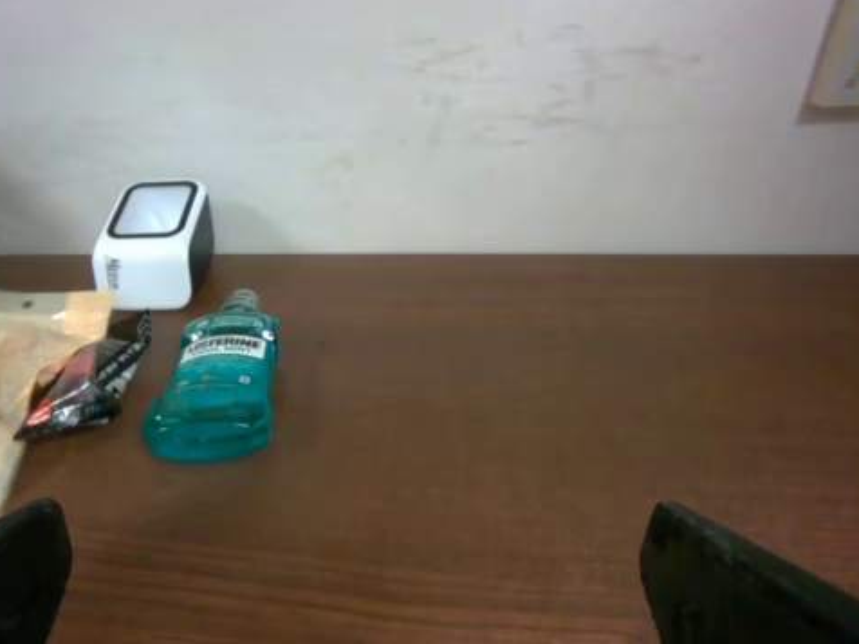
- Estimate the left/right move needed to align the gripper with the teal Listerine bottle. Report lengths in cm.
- Left: 8.4 centimetres
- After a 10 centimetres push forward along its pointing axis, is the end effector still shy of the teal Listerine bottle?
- Yes
